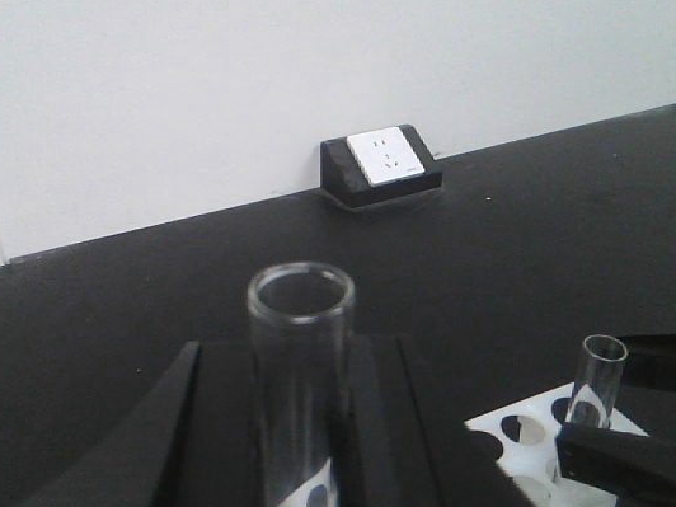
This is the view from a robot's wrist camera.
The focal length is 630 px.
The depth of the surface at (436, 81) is 91 cm.
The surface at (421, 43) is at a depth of 87 cm.
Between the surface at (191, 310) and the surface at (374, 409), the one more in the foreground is the surface at (374, 409).
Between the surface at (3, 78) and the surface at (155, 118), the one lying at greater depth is the surface at (155, 118).
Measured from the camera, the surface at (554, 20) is 96 cm away.
